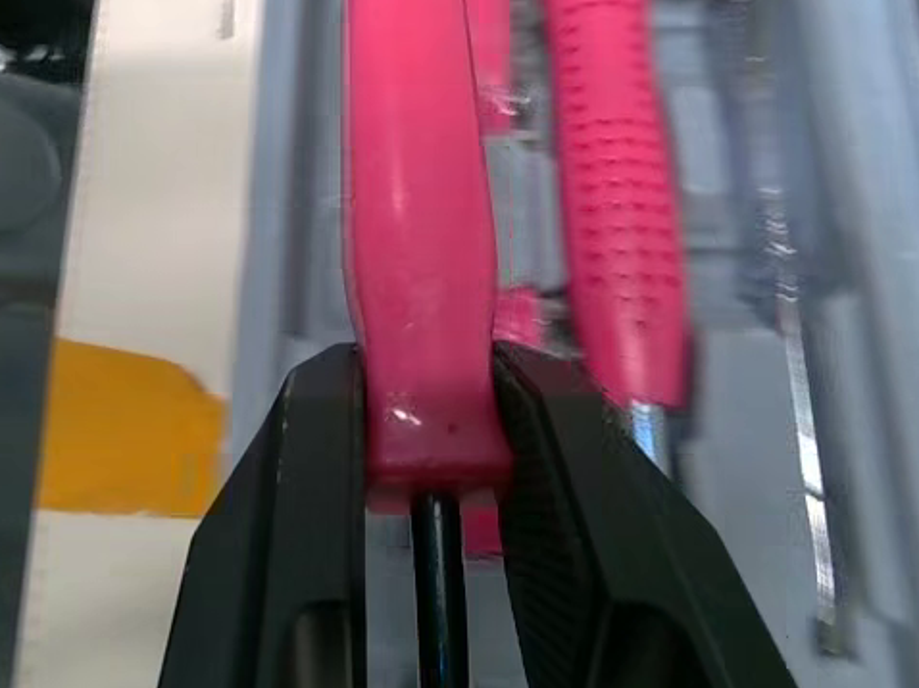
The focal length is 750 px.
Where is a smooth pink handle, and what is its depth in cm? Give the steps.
Position in the image: (618, 193)
Endpoints: (562, 177), (669, 167)
Apparent size = sqrt((669 - 562)^2 + (177 - 167)^2) = 107 px
Physical size: about 1.9 cm
Depth = focal length * physical size / apparent size = 750 * 1.9 / 107 = 13.3 cm
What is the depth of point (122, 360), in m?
0.152
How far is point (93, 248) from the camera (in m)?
0.159
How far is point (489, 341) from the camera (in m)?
0.090
